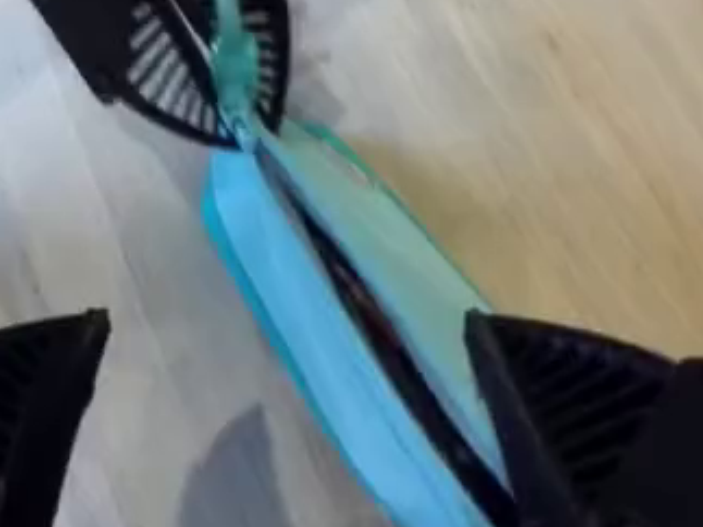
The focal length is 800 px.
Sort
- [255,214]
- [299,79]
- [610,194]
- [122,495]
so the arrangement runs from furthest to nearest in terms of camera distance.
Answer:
[299,79]
[610,194]
[122,495]
[255,214]

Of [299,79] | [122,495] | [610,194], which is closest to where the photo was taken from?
[122,495]

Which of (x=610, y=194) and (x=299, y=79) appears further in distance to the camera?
(x=299, y=79)

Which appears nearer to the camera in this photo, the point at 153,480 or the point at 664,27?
the point at 153,480

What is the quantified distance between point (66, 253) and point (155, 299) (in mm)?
54

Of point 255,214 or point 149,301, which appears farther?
point 149,301

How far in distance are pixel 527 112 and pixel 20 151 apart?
0.260 metres

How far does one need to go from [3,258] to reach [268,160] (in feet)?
0.576

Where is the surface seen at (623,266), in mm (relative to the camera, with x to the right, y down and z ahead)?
(122, 1, 373)

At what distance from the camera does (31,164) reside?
0.404 m

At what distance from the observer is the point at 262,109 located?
0.301 metres

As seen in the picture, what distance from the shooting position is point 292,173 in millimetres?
296

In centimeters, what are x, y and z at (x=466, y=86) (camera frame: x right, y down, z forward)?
(5.6, -8.8, 40.2)

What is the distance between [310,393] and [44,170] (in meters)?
0.186

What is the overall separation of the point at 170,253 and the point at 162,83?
0.119 meters

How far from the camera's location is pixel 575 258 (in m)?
0.375

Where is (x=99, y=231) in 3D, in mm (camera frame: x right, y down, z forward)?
(-128, -16, 393)

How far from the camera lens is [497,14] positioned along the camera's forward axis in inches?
16.22

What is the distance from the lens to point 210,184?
0.373 m

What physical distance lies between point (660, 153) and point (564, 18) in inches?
3.29

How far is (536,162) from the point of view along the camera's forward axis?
1.276 feet

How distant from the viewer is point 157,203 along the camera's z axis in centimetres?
39.5

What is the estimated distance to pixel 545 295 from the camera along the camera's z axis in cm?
37.2
